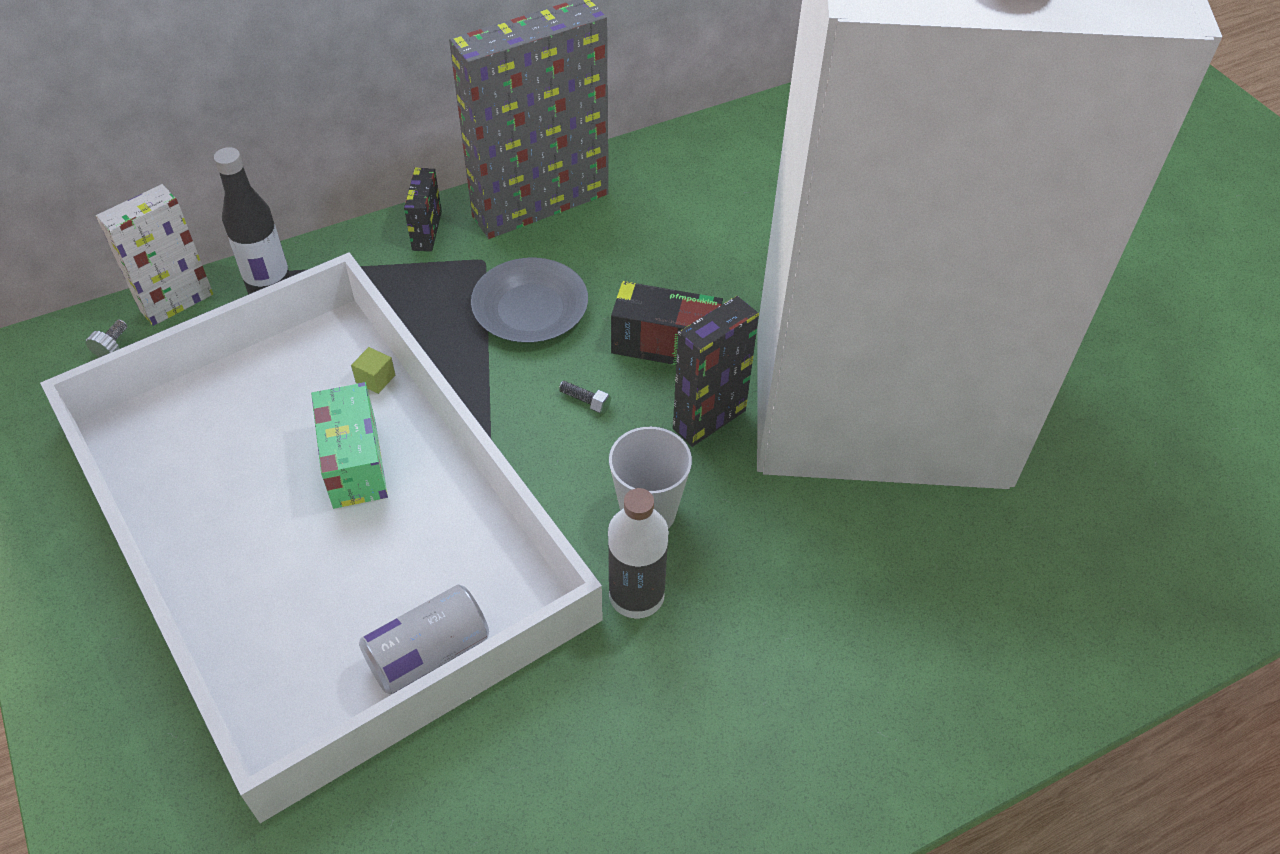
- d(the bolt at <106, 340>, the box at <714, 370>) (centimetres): 77
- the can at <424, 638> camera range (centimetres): 121
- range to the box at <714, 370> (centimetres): 135
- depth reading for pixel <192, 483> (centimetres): 140
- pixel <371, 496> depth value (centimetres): 138
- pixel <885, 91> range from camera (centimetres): 98
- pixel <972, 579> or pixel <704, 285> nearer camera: pixel <972, 579>
